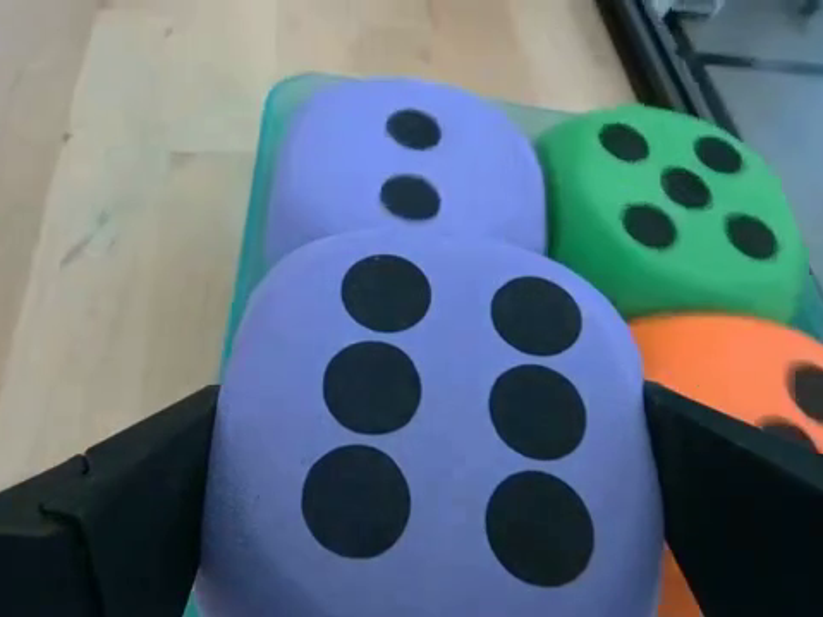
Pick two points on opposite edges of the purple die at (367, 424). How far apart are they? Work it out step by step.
True size ≈ 7.0 cm
Edges: (217, 424), (645, 424)
Size in pixels = 645 - 217 = 428 px
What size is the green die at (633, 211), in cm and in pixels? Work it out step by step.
True size ≈ 7.6 cm
Edges: (549, 209), (791, 215)
Size in pixels = √((791 - 549)² + (215 - 209)²) = 242 px
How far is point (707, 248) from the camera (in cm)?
15.6
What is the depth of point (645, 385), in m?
0.100
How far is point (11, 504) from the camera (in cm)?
6.1
